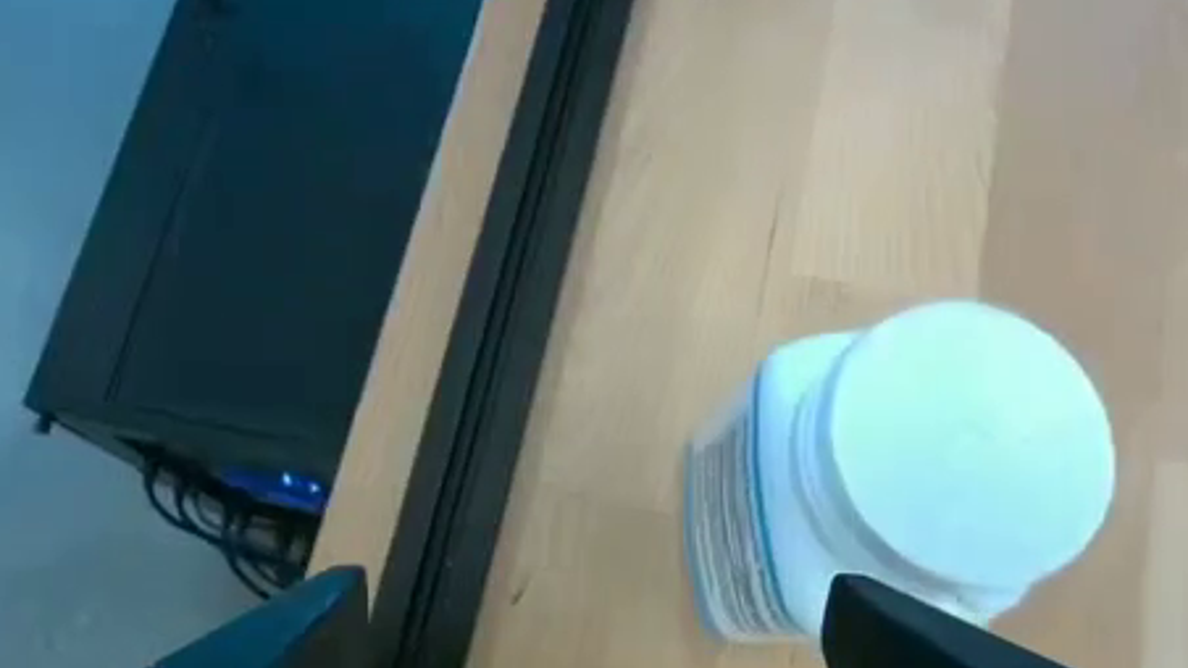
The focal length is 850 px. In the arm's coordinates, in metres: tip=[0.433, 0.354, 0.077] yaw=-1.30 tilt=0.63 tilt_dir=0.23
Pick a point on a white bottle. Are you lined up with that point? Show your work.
White bottle: pixel (902, 464)
Spot straight below the gripper: (563, 651)
Offset right in the image ≈ 0.038 m
Offset up in the image ≈ 0.017 m
Image right, in the arm's axes = (cos(yaw), sin(yaw)) = (cos(-1.30), sin(-1.30)) = (0.267, -0.964)
Image up, in the arm's axes = (-sin(yaw), cos(yaw)) = (0.964, 0.267)
Move = offset right * image right + offset up * image up = 0.038 * (0.267, -0.964) + 0.017 * (0.964, 0.267) = (0.027, -0.032) m
Goal = tip + move = (0.433, 0.354) + (0.027, -0.032) = (0.460, 0.322) m
Length of the move = sqrt(0.027^2 + (-0.032)^2) = 0.042 m
Lined up (within 0.02 m)? 0.042 >= 0.02, so no
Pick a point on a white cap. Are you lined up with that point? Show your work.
White cap: pixel (973, 453)
Spot straight below the gripper: (563, 651)
Offset right in the image ≈ 0.047 m
Offset up in the image ≈ 0.019 m
Image right, in the arm's axes = (cos(yaw), sin(yaw)) = (cos(-1.30), sin(-1.30)) = (0.267, -0.964)
Image up, in the arm's axes = (-sin(yaw), cos(yaw)) = (0.964, 0.267)
Move = offset right * image right + offset up * image up = 0.047 * (0.267, -0.964) + 0.019 * (0.964, 0.267) = (0.031, -0.040) m
Goal = tip + move = (0.433, 0.354) + (0.031, -0.040) = (0.464, 0.314) m
Length of the move = sqrt(0.031^2 + (-0.040)^2) = 0.051 m
Lined up (within 0.02 m)? 0.051 >= 0.02, so no
